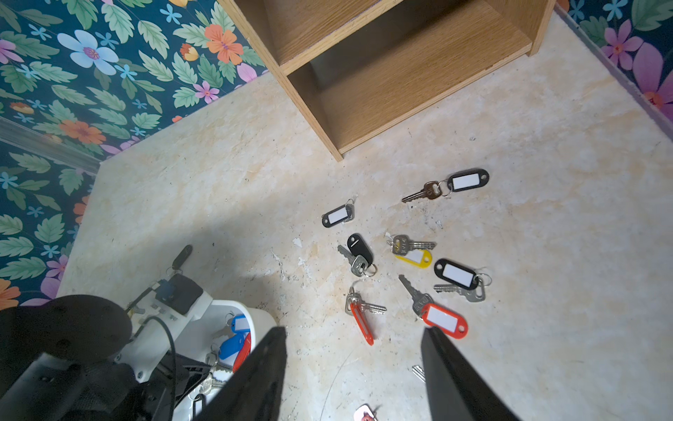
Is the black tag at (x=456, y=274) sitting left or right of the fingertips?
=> Right.
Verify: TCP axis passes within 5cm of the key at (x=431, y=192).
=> No.
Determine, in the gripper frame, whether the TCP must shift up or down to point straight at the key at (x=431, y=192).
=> Down.
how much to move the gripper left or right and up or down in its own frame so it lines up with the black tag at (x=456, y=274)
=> Right 12.4cm, down 9.8cm.
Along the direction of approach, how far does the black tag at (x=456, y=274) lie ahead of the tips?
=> 14.7cm.
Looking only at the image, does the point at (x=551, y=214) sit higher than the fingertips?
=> Yes.
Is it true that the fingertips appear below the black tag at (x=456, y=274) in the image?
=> Yes.
